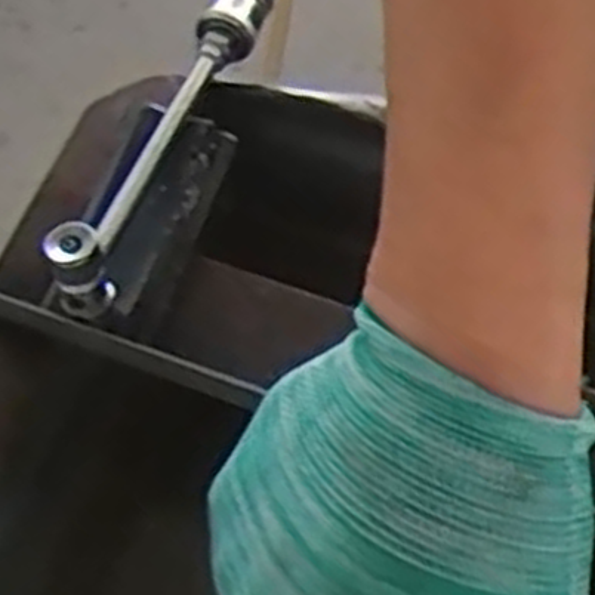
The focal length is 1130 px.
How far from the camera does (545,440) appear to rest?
0.931 ft

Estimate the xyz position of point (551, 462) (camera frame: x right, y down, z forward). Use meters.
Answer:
(0.063, 0.041, 0.284)

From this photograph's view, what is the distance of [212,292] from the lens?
39.5 centimetres

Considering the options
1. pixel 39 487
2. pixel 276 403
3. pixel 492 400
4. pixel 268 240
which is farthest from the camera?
pixel 268 240

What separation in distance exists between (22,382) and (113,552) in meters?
0.174

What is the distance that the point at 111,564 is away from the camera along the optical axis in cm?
53.8

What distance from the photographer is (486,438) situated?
280mm

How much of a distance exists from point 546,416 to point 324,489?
59mm

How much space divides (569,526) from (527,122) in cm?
10.1

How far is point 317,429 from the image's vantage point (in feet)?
1.006

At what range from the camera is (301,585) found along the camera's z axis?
28.2cm

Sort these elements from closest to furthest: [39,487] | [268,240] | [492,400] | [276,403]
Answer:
1. [492,400]
2. [276,403]
3. [39,487]
4. [268,240]

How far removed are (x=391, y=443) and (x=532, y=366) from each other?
40 millimetres

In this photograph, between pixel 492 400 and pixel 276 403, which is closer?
pixel 492 400

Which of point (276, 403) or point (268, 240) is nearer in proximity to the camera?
point (276, 403)

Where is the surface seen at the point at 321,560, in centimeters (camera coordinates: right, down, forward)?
(0.6, 6.4, 28.2)

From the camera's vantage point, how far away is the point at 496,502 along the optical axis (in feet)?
0.914

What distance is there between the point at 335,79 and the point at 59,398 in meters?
1.036

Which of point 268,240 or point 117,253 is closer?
point 117,253

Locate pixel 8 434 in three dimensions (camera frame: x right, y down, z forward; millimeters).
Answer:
(-97, 46, 383)

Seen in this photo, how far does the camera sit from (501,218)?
0.918 feet

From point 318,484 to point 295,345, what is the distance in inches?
4.35

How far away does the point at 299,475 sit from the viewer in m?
0.300
